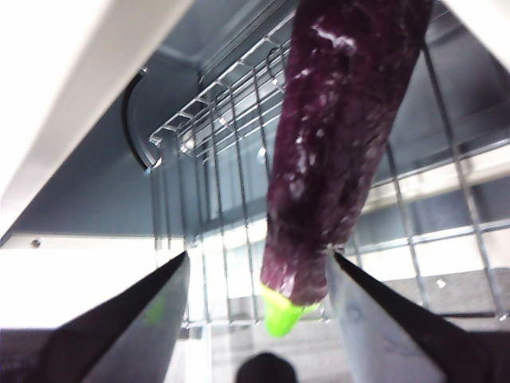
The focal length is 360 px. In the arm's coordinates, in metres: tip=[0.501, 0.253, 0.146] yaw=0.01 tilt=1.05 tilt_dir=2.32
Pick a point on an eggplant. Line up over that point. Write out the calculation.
Eggplant: pixel (355, 48)
Going straight down, the gripper lands at: (283, 262)
Error right in the picture ≈ 0.050 m
Error up in the picture ≈ 0.063 m
Picture right, in the arm's axes = (cos(yaw), sin(yaw)) = (cos(0.01), sin(0.01)) = (1.000, 0.010)
Picture up, in the arm's axes = (-sin(yaw), cos(yaw)) = (-0.010, 1.000)
Move = error right × picture right + error up × picture up = 0.050 × (1.000, 0.010) + 0.063 × (-0.010, 1.000) = (0.049, 0.064) m
New position = tip + move = (0.501, 0.253) + (0.049, 0.064) = (0.550, 0.317) m
Distance to move = √(0.049² + 0.064²) = 0.081 m
Lined up before moving (within 0.02 m)? 0.081 ≥ 0.02, so no
